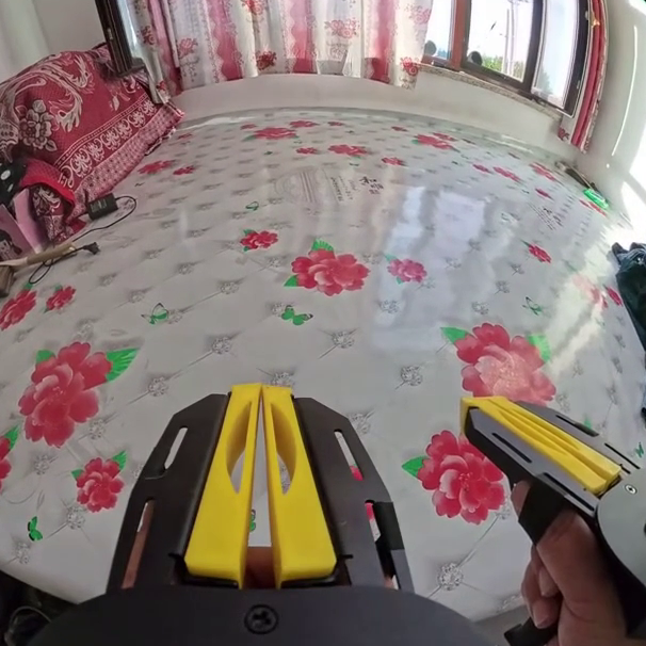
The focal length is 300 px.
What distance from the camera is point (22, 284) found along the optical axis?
1.916 feet

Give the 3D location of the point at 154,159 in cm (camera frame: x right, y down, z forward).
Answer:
(-72.7, -79.8, 115.4)

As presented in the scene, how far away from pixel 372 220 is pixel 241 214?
13.53 inches

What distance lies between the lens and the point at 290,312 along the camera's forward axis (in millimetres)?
537

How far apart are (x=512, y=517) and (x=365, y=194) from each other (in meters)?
0.869

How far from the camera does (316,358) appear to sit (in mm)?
474

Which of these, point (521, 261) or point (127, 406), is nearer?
point (127, 406)

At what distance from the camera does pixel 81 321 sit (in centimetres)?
50.0

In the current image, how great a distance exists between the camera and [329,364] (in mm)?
469

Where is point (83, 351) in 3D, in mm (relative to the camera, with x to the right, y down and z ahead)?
(-451, 34, 449)

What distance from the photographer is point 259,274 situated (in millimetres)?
606

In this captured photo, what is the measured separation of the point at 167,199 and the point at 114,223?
0.607 feet

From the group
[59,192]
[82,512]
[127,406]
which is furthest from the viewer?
[59,192]

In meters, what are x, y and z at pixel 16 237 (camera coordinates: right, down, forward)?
(-0.915, -0.336, 0.600)

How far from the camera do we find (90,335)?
1.559 feet

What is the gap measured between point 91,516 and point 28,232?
2.971 feet

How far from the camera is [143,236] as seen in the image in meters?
0.707

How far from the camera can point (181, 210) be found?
0.795m

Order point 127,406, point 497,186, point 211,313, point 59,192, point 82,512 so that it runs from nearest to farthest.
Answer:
point 82,512, point 127,406, point 211,313, point 59,192, point 497,186

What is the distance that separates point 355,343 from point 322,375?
8.5 centimetres

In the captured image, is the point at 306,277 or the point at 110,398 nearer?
the point at 110,398

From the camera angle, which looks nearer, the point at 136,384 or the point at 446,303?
the point at 136,384

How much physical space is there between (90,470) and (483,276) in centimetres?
86.0
